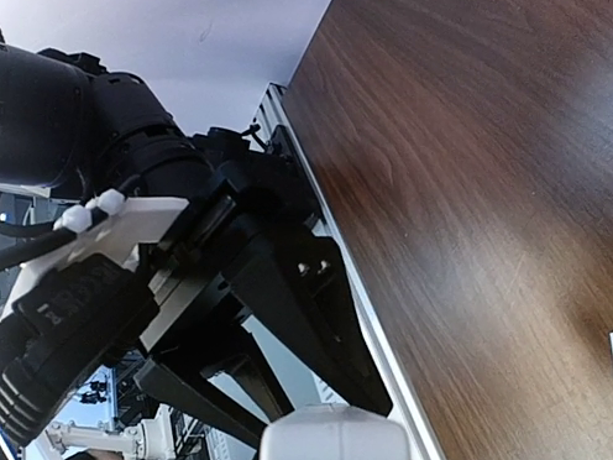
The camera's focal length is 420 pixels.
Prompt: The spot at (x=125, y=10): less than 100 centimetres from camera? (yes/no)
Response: Yes

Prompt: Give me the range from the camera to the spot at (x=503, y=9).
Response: It's about 28.1 centimetres away.

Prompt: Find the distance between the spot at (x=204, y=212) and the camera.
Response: The spot at (x=204, y=212) sits about 14.3 centimetres away.

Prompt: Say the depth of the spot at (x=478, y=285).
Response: The depth is 28.4 centimetres.

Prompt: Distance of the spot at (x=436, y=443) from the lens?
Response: Estimated at 29.1 centimetres.

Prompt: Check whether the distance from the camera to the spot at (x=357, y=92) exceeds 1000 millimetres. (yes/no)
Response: No

